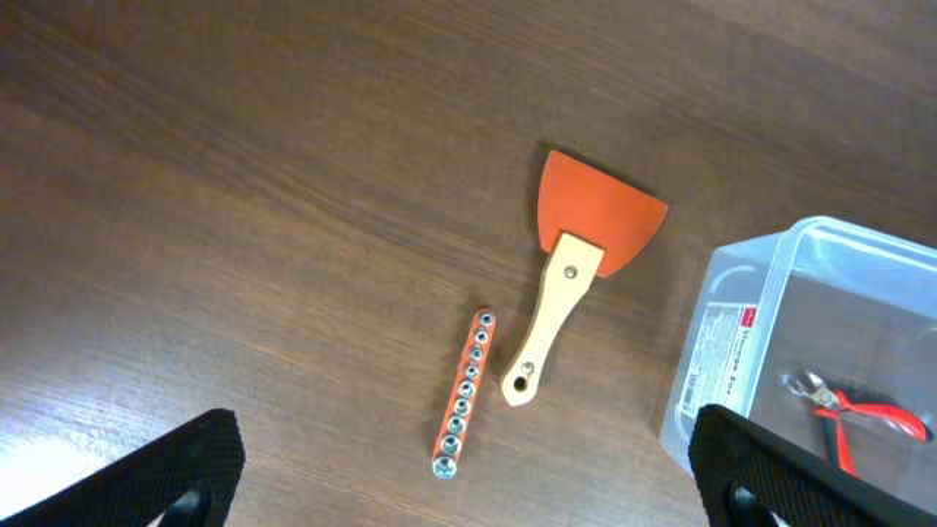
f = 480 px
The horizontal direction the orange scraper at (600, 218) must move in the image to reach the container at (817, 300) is right.
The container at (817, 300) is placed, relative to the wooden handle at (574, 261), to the right in this shot.
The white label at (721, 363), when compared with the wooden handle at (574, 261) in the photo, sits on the right.
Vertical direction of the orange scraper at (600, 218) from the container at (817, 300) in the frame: up
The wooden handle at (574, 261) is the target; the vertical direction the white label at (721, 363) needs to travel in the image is up.
